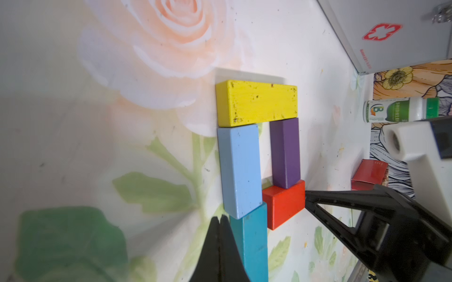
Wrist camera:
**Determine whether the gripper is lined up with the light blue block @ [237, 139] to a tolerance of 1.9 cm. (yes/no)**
No

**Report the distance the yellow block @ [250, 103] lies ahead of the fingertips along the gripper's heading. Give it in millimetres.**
51 mm

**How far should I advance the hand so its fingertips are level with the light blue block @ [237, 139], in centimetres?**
3.4 cm

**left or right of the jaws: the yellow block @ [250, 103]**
Right

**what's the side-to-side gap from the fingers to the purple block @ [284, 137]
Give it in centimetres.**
Right: 5.9 cm

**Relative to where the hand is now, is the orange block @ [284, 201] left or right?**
Right

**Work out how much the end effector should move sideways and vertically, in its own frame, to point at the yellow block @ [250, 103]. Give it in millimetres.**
Right: 21 mm, up: 56 mm

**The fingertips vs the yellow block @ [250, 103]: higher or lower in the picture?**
Lower

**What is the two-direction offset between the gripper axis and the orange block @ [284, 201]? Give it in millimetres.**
Right: 61 mm, down: 31 mm

